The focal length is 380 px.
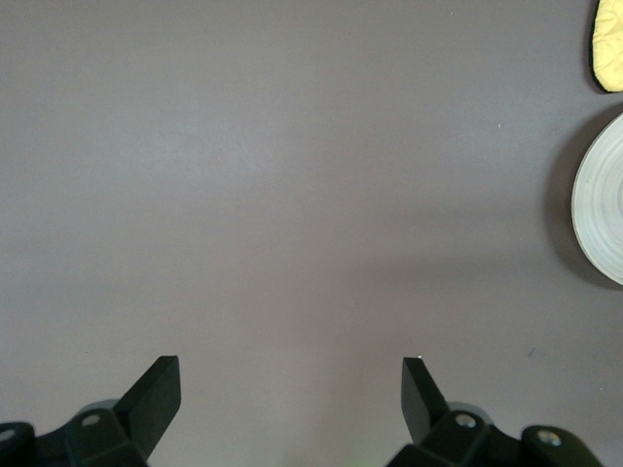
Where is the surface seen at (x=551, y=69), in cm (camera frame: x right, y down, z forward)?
(35.5, -25.2, 56.0)

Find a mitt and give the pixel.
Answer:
(611, 44)

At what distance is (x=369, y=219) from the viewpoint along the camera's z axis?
60.1cm

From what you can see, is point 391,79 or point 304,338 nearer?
point 391,79

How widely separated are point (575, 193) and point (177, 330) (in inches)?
26.53

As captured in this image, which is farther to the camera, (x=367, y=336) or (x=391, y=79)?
(x=367, y=336)

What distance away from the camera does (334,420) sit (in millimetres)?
658

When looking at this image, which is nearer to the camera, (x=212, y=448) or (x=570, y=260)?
(x=570, y=260)

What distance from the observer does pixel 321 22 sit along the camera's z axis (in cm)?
55.8

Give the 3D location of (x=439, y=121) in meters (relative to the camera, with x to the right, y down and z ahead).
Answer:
(0.191, -0.179, 0.575)

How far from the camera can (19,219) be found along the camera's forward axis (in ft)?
2.020

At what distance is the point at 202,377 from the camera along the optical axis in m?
0.652

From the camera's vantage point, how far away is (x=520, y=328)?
62.3cm

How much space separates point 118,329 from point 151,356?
2.87 inches

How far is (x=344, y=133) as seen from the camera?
1.907 ft

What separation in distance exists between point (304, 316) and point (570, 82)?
548 mm

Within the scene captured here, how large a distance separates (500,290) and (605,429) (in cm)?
31.7

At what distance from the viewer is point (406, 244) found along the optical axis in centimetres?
60.6
